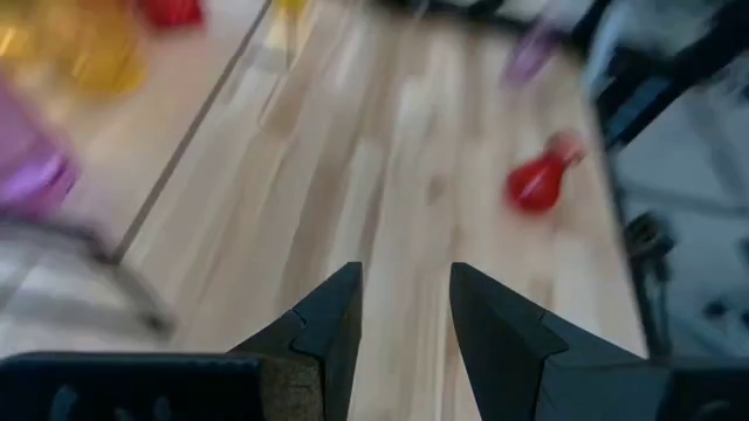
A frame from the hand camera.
which way to nudge the arm for the ribbed pink vase at <38, 167>, left or right left
Determine the left-right offset of the red vase at <534, 179> from the fingertips. Answer in mm. Just the number. Positive means right. 177
Estimate how far from the lens the red vase at <534, 179> is. Answer in mm. Just the number. 453
How far is the ribbed pink vase at <38, 167> in front of your fingers, counting only the direction they point? Answer in mm. Just the number. 116
